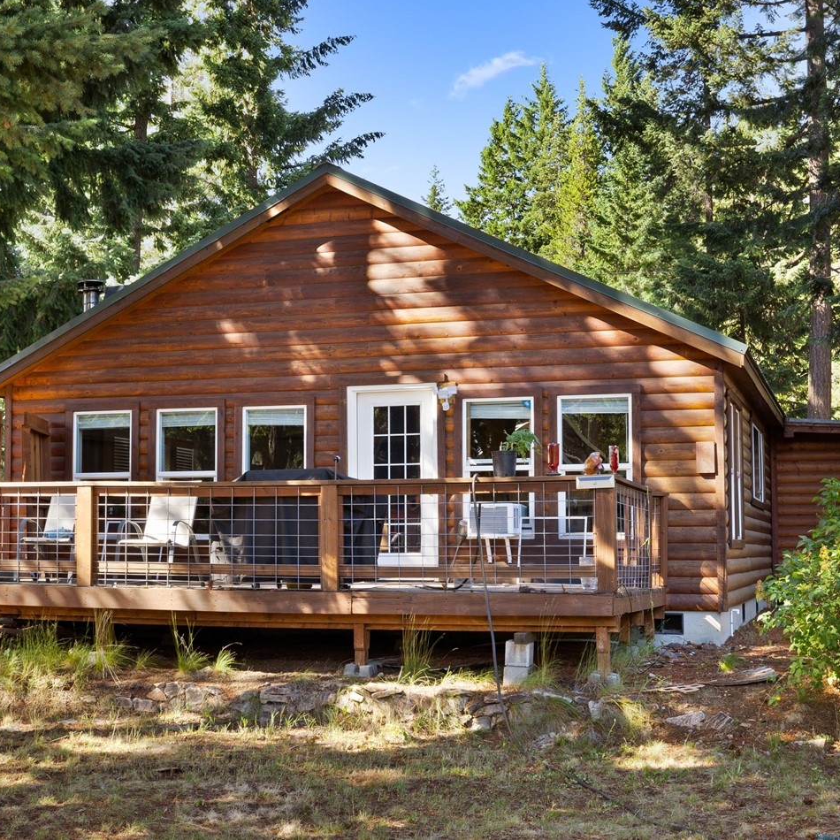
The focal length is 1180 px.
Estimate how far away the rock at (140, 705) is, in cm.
974.2
